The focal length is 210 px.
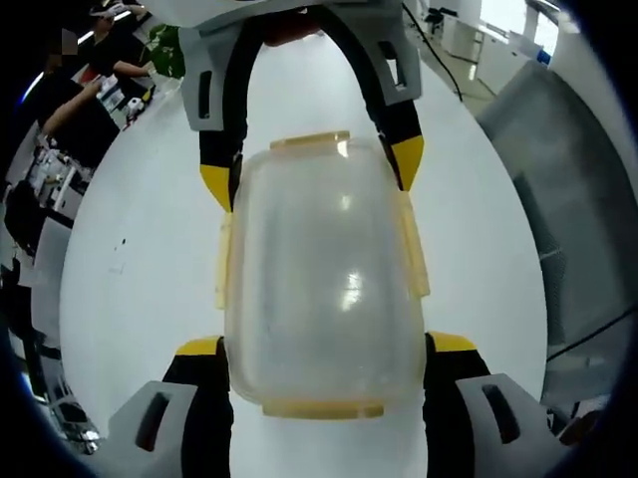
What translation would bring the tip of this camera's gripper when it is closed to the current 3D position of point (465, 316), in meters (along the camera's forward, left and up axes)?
(0.026, -0.129, -0.018)

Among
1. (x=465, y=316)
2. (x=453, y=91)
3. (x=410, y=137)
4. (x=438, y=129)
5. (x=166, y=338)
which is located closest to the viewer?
(x=410, y=137)

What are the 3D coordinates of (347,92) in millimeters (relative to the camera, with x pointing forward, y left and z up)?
(285, -38, 243)

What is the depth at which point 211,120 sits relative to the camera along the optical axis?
90 mm

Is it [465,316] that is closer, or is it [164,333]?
[465,316]

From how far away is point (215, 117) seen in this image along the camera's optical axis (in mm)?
89

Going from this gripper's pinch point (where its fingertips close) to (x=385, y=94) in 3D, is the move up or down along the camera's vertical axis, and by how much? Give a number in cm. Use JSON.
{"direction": "up", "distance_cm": 12.5}

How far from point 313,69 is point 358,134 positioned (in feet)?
0.851

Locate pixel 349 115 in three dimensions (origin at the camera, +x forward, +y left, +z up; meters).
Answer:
(0.259, -0.035, 0.175)

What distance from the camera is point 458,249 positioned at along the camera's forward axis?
174mm

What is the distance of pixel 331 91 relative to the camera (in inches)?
11.47

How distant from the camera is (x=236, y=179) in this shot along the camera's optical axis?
12.6cm

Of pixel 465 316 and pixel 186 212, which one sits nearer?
pixel 465 316

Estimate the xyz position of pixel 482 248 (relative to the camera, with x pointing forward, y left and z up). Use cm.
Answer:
(17.0, -16.0, -0.9)

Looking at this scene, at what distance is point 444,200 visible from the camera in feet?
0.636

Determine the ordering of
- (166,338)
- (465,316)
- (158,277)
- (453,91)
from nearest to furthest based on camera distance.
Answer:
1. (465,316)
2. (166,338)
3. (158,277)
4. (453,91)

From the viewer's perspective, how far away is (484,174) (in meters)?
0.200

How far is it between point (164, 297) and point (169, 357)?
0.072m

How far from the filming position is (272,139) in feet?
0.842

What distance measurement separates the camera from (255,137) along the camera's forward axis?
264 mm

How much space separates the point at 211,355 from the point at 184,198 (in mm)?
243

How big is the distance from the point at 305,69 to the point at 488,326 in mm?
530

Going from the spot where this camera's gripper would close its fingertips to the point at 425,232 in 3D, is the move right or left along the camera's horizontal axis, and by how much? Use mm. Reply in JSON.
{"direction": "right", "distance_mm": 98}

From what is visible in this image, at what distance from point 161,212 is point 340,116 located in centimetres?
29.3

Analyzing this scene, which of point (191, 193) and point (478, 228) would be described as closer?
point (478, 228)

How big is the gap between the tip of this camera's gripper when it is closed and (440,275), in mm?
117

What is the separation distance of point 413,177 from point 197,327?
235 mm
